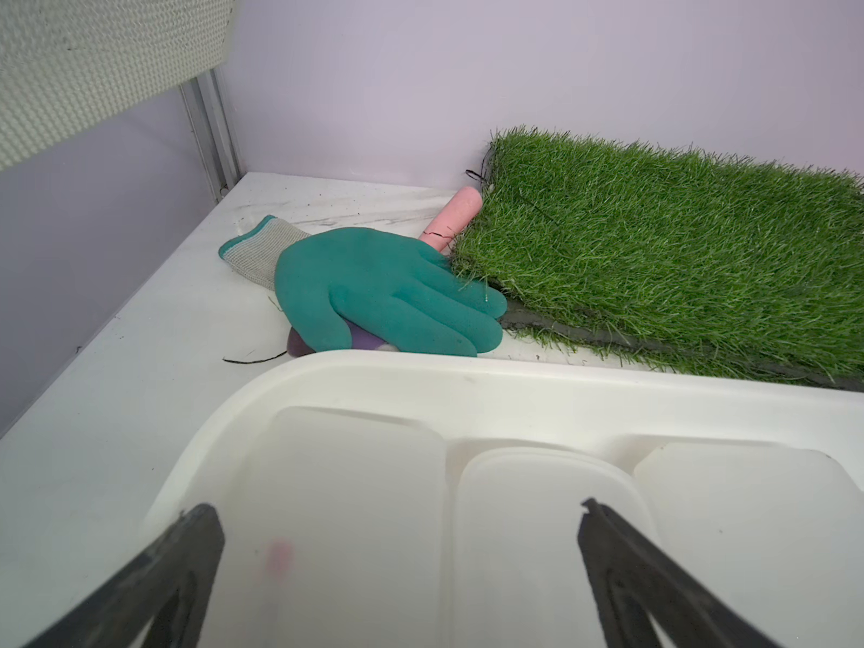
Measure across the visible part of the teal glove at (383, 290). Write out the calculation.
Physical size ≈ 15.4 cm
Opposite edges: (275, 287), (501, 294)
Size in pixels = sqrt((501 - 275)^2 + (294 - 287)^2) = 226 px
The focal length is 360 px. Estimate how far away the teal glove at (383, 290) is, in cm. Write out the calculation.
Distance = focal length * physical size / size in pixels = 360 * 15.4 / 226 = 24.5 cm
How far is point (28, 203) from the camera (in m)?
0.24
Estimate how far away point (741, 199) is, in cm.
33.1
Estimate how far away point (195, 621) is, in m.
0.08
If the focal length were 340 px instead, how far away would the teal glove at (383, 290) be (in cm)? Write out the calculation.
Distance = focal length * physical size / size in pixels = 340 * 15.4 / 226 = 23.2 cm
